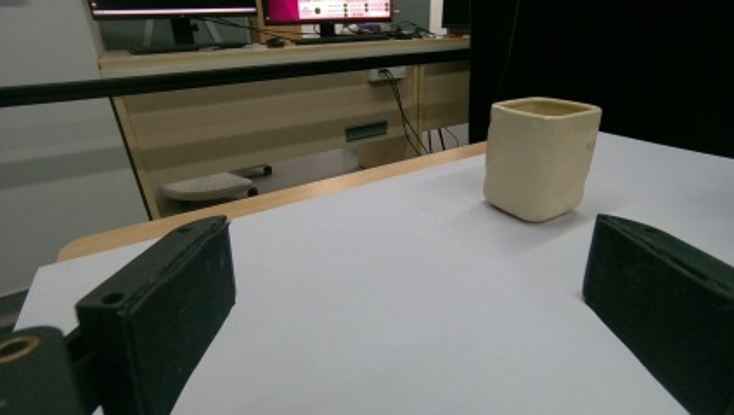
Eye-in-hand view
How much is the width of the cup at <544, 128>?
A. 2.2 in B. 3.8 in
B

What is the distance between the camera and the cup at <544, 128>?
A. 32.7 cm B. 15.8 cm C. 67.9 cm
A

